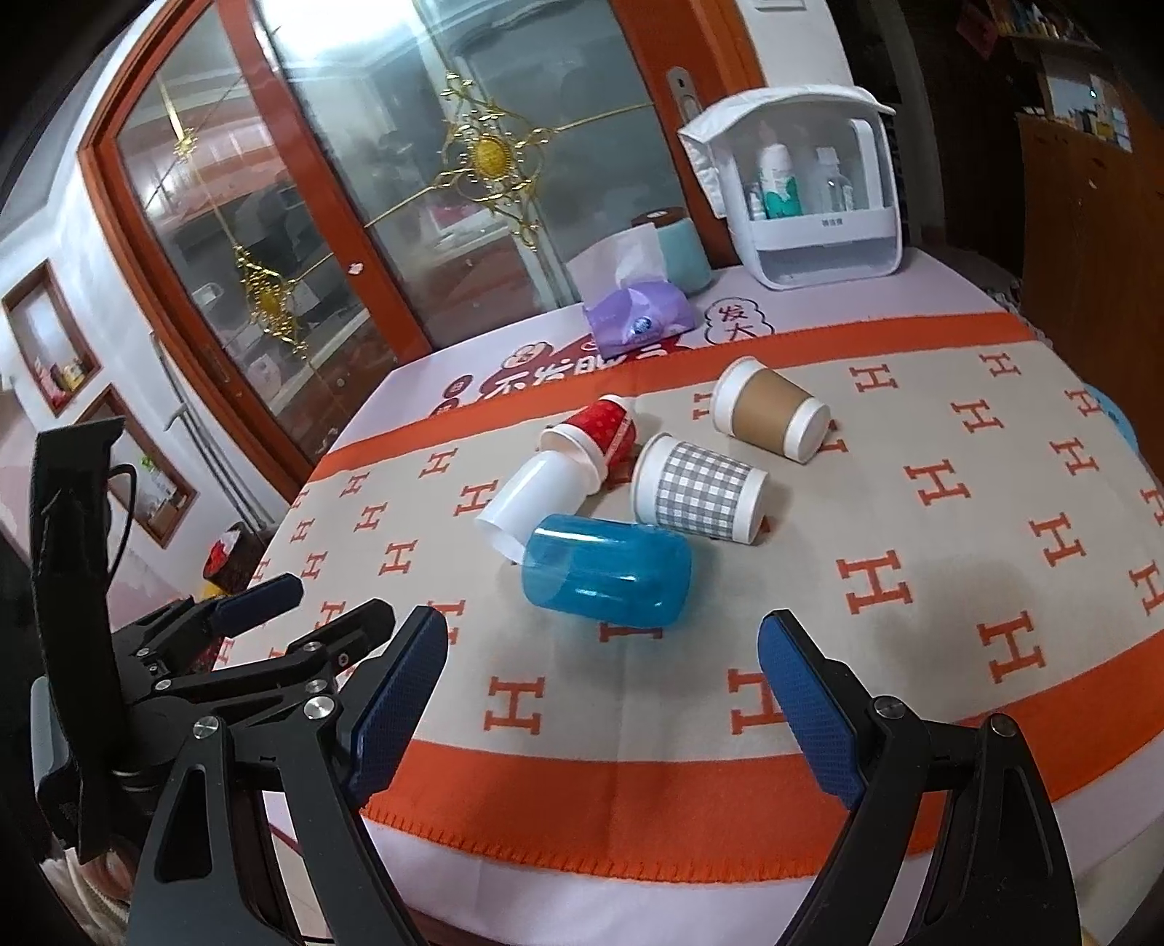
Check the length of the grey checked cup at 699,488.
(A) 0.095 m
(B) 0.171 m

A

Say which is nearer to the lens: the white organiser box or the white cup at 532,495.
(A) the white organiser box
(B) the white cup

B

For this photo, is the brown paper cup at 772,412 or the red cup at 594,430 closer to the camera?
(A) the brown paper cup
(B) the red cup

A

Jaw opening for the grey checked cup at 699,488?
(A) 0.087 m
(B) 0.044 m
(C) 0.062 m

C

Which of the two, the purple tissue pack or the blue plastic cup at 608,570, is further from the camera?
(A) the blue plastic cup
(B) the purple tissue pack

B

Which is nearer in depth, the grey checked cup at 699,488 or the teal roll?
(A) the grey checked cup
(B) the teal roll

A

